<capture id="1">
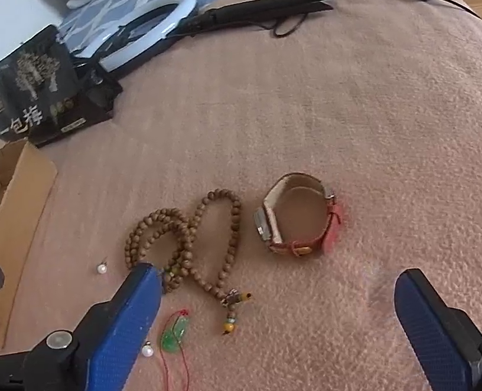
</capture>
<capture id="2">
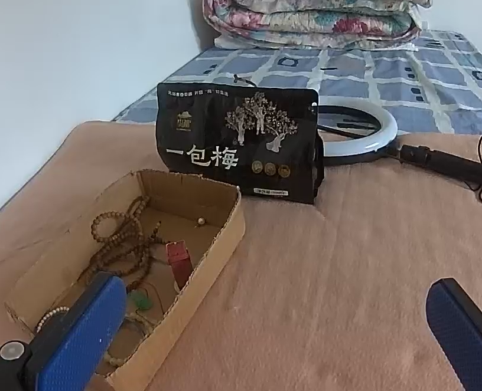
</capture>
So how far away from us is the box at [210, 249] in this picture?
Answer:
0.350 m.
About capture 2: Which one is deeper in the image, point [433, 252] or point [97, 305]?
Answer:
Point [433, 252].
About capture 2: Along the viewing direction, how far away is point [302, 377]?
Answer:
0.290 m.
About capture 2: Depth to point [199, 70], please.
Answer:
1.049 m.
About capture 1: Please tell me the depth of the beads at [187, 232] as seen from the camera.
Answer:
0.281 m.
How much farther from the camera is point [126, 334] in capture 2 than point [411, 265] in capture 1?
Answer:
0.129 m.
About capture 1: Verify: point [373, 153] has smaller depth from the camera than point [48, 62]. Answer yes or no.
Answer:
Yes.
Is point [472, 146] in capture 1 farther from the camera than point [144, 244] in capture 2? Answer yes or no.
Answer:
No.
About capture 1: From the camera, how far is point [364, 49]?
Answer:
0.331 m.
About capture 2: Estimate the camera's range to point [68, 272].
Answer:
0.395 m.
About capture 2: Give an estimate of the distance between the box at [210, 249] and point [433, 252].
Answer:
0.253 m.
